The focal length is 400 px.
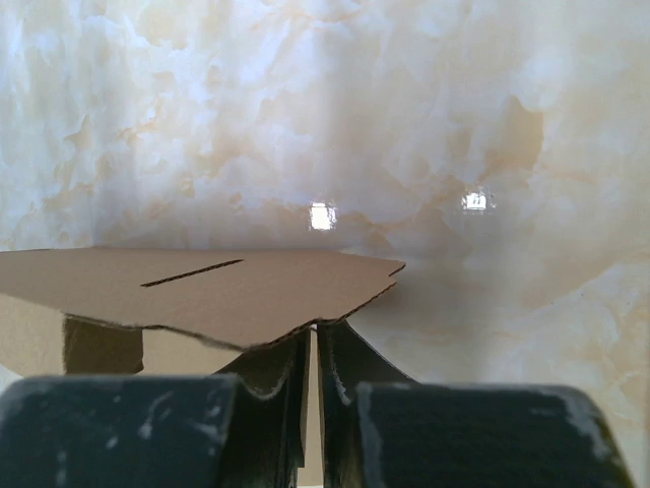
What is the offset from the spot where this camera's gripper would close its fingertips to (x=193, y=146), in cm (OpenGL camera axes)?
(-5.4, 6.4, -2.6)

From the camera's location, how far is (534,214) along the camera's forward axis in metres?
0.12

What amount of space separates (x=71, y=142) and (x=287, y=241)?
150mm

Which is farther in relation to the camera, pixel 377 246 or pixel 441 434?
pixel 377 246

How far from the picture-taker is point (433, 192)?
0.420 ft

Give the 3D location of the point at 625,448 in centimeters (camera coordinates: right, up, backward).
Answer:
(8.6, -5.7, -11.2)

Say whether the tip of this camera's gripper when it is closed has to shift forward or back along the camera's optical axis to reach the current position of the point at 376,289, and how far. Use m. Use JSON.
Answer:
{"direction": "back", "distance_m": 0.037}

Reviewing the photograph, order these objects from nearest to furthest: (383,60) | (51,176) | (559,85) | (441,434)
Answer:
1. (441,434)
2. (559,85)
3. (383,60)
4. (51,176)

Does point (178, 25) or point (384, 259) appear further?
point (178, 25)

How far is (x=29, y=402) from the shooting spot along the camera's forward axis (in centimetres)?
3.3

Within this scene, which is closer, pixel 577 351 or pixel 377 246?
pixel 577 351

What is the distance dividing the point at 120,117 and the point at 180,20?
0.189ft

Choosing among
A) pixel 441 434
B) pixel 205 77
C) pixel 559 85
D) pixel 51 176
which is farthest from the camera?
pixel 51 176

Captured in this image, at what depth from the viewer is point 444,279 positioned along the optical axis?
130 mm

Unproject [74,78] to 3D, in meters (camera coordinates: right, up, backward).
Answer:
(-0.133, 0.089, -0.208)

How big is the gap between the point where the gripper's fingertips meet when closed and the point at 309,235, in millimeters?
25

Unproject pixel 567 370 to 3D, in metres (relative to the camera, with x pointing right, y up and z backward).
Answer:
(0.072, -0.036, -0.117)

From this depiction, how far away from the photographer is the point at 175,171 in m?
0.18

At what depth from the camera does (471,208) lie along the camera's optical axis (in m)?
0.12

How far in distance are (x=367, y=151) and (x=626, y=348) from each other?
0.315 ft

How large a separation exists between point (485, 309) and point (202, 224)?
0.12m

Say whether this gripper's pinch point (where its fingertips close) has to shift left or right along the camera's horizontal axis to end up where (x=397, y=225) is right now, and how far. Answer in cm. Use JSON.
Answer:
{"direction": "right", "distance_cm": 2.8}

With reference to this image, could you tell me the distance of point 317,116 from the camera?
0.14 m

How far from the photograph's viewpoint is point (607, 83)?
103 mm

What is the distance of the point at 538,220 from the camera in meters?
0.12

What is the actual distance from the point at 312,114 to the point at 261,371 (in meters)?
0.10

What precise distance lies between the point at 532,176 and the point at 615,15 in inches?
1.69
